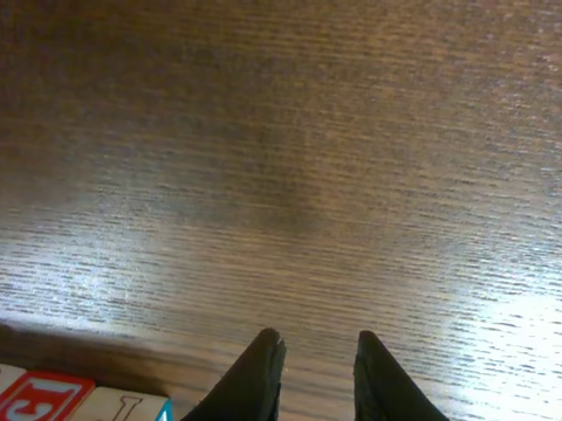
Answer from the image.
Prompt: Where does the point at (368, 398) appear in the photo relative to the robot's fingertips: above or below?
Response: The point at (368, 398) appears below the robot's fingertips in the photo.

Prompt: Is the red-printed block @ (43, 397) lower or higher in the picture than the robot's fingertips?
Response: In the picture, the red-printed block @ (43, 397) appears lower than the robot's fingertips.

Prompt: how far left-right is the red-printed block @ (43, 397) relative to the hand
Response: 104 millimetres left, approximately.

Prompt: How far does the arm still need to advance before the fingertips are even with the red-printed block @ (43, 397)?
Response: Looks like 28 millimetres.

